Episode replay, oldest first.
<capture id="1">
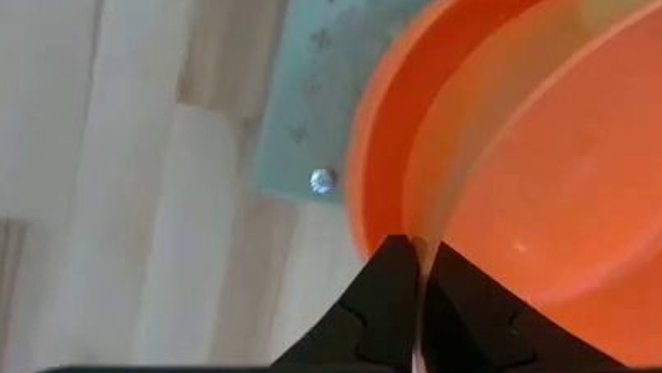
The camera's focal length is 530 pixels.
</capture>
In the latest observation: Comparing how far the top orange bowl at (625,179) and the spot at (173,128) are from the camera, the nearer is the top orange bowl at (625,179).
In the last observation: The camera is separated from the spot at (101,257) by 0.307 metres.
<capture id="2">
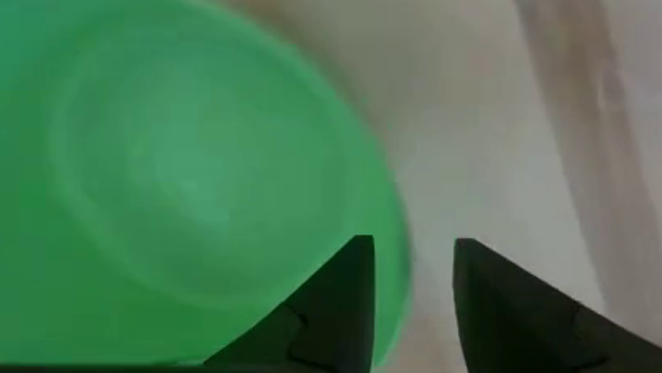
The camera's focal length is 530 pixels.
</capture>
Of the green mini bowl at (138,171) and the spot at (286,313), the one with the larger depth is the green mini bowl at (138,171).
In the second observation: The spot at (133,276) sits 0.172 metres from the camera.
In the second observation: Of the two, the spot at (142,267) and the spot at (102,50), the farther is the spot at (142,267).
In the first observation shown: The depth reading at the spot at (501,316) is 0.072 metres.
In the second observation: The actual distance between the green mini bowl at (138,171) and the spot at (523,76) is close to 0.109 metres.
